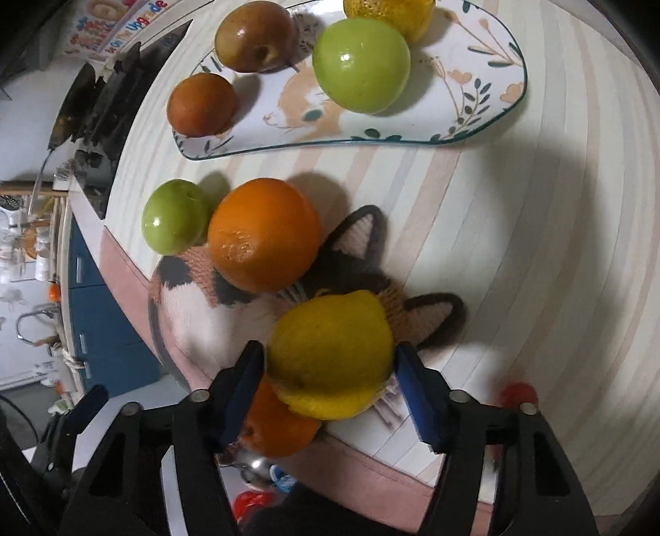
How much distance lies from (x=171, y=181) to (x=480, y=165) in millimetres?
208

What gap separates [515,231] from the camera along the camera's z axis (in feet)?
0.358

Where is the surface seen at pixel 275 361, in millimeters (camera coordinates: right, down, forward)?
(-22, 34, 104)

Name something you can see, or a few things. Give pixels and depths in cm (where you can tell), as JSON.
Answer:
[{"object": "smaller orange", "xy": [276, 429], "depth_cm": 12.6}, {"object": "dark orange fruit", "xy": [202, 105], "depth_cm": 12.7}, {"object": "green apple", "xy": [361, 66], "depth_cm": 8.4}, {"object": "oval floral plate", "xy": [487, 103], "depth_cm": 9.0}, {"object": "brown-red apple", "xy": [256, 37]}, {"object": "yellow lemon", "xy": [330, 354], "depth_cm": 9.7}]

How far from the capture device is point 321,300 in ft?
0.371

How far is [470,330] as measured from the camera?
0.123m

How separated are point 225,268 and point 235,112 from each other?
0.140 m

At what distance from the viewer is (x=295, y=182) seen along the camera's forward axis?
15.7cm

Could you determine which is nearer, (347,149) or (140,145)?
(347,149)

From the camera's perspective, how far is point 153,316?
0.783 feet

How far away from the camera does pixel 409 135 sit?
0.341ft

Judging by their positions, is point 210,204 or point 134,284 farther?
point 134,284

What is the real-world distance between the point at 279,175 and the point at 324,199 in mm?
40

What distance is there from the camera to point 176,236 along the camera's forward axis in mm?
157

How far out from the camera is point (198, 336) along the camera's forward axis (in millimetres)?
206

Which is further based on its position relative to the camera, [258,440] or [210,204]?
[210,204]

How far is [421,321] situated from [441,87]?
0.462 ft

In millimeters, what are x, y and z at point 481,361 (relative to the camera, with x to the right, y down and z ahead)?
(87, 46, 121)
